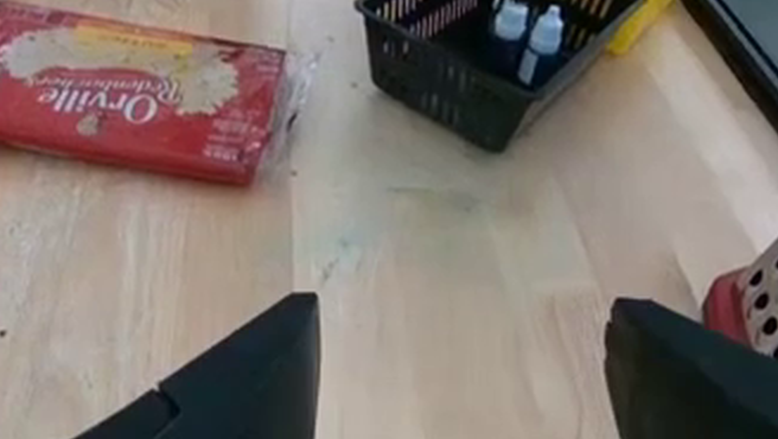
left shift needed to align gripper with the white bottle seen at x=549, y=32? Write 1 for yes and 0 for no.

0

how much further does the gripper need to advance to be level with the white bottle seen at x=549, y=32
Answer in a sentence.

For the fingertips to be even with the white bottle seen at x=549, y=32, the arm must advance 346 mm.

